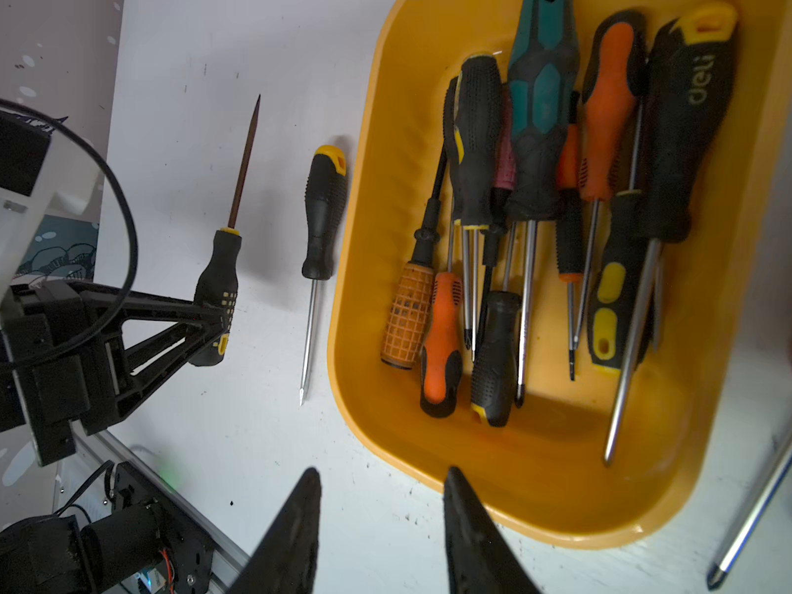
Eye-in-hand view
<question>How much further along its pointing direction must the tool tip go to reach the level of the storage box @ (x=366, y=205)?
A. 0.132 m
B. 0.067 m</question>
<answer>A</answer>
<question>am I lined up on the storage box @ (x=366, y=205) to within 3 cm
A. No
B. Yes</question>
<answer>A</answer>
